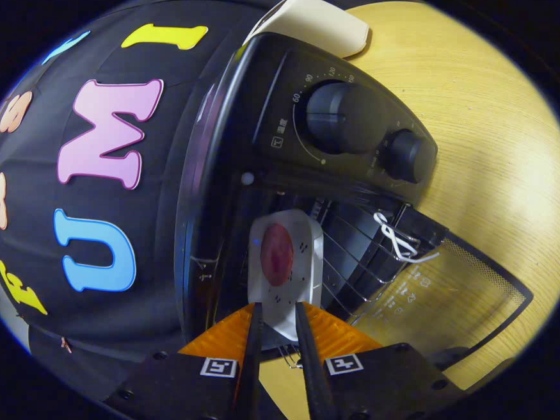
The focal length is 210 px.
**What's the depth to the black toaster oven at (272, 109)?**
7.6 cm.

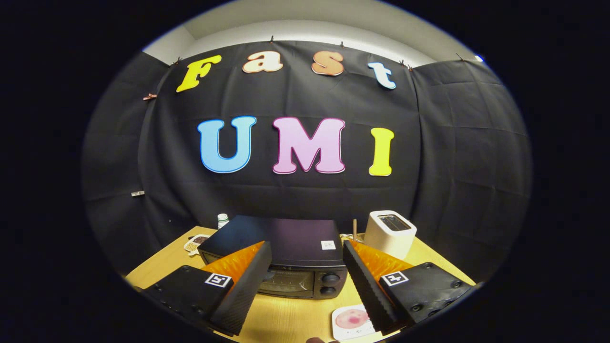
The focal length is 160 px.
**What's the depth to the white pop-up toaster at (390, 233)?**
42.0 cm.

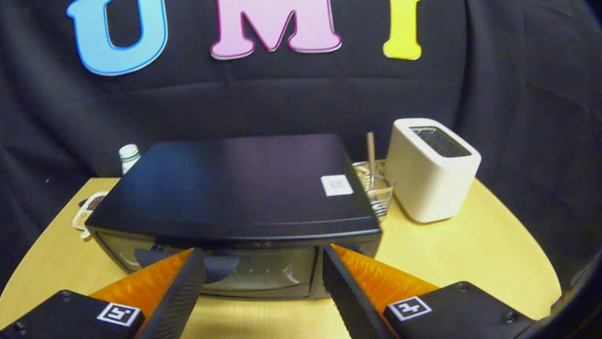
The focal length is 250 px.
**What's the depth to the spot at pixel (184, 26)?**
51.0 cm.

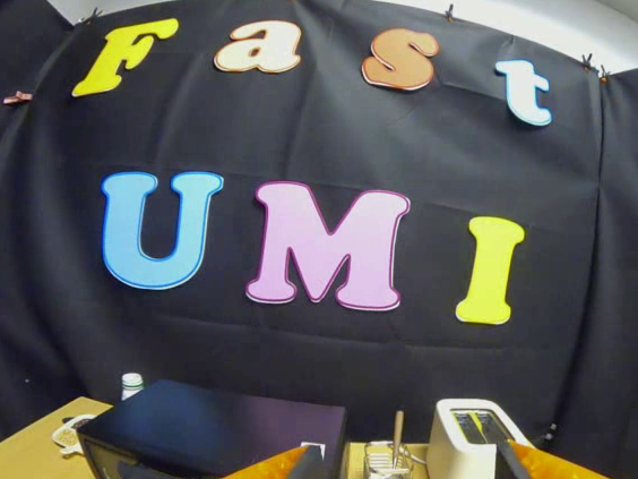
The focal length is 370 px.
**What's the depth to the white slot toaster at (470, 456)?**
40.1 cm.

